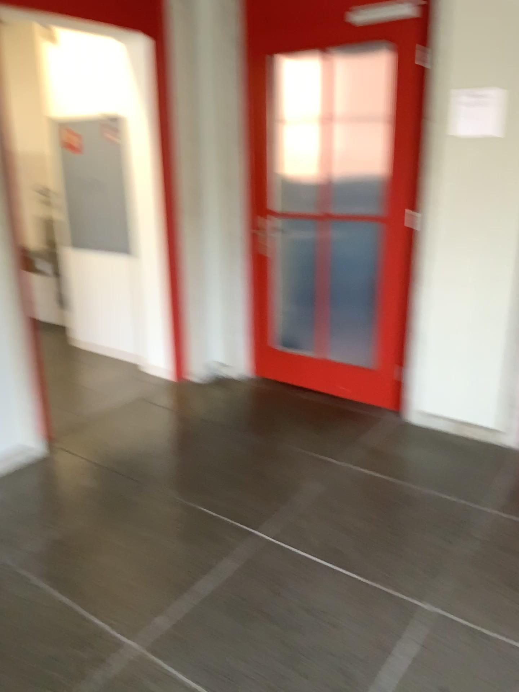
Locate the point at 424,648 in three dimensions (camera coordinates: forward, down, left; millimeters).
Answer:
(1768, 928, -499)

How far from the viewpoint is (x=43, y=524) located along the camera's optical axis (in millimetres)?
2396

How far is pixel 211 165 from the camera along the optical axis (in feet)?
11.6

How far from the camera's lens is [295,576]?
2088 mm

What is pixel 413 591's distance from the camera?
2.00 meters

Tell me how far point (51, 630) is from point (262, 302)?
236cm

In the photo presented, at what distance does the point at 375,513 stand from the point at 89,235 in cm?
295

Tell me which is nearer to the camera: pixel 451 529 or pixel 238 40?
pixel 451 529

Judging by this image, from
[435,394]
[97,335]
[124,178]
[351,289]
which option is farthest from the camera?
[97,335]

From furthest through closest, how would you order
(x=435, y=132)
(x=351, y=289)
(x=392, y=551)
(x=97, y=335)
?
(x=97, y=335) → (x=351, y=289) → (x=435, y=132) → (x=392, y=551)

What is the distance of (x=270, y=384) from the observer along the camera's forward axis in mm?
3893

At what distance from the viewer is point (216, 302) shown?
12.5 feet

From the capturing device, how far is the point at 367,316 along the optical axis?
341cm

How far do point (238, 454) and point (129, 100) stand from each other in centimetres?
227

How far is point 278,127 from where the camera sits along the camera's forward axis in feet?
11.2

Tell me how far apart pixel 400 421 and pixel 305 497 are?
976 millimetres

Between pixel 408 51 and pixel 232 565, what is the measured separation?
2511 mm

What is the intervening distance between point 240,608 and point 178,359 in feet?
7.16

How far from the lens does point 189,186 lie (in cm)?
356

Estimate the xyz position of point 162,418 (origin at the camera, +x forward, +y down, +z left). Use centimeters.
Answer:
(338, 44, 57)

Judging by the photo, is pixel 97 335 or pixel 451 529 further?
pixel 97 335

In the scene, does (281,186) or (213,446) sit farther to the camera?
(281,186)

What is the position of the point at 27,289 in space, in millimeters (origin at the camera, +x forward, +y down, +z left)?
(2789, -263, 1122)
